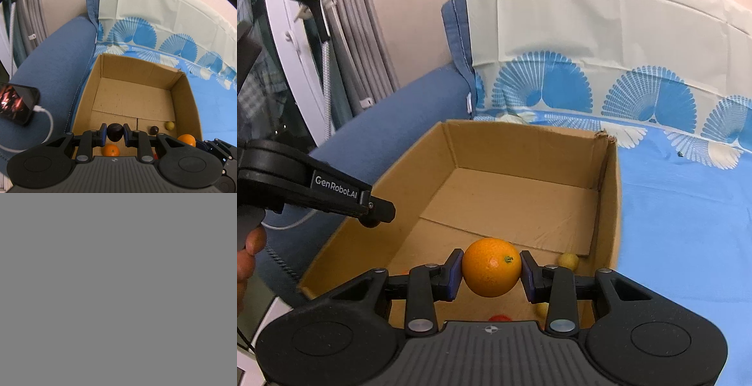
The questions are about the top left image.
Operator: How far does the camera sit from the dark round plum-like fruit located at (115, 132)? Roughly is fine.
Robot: 0.13 m
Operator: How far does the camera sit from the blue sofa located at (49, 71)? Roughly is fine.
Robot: 0.22 m
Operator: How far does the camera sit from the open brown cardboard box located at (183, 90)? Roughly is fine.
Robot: 0.30 m
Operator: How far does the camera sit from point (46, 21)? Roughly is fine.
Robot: 0.57 m
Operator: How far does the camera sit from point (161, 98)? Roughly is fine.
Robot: 0.36 m
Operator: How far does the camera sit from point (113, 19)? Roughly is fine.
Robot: 0.42 m
